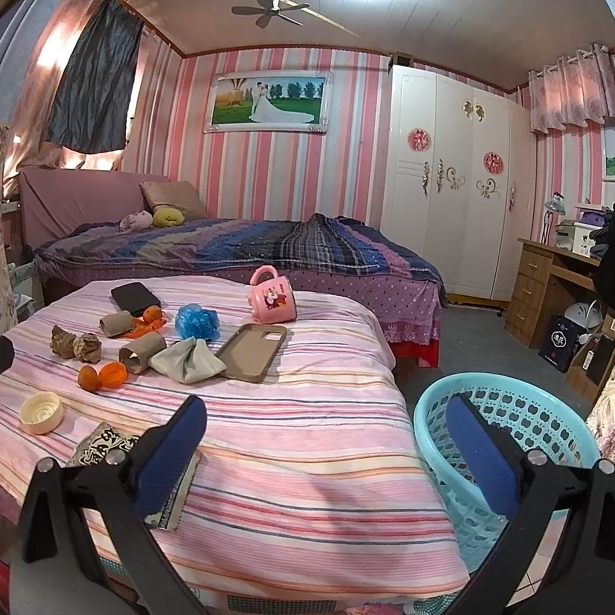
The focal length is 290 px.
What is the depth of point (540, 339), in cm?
166.5
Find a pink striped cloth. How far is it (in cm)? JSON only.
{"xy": [312, 498], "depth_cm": 19.4}
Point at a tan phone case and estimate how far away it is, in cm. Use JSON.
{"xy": [249, 353], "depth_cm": 39.3}
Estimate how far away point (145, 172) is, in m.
2.32
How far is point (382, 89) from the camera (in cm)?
239.1
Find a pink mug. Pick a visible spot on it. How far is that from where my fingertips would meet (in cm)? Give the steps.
Where the fingertips would meet: pixel (327, 391), depth: about 12.9 cm
Pink mug: pixel (270, 300), depth: about 47.2 cm
Ahead = object depth - fingertip depth = 47.2 - 12.9 = 34.3 cm
Right of the fingertips: about -9.0 cm
Down from the fingertips: about -5.4 cm
Total distance = sqrt(ahead^2 + right^2 + down^2) = sqrt(34.3^2 + (-9.0)^2 + (-5.4)^2) = 35.9 cm
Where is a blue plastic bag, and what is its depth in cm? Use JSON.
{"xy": [194, 321], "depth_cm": 38.7}
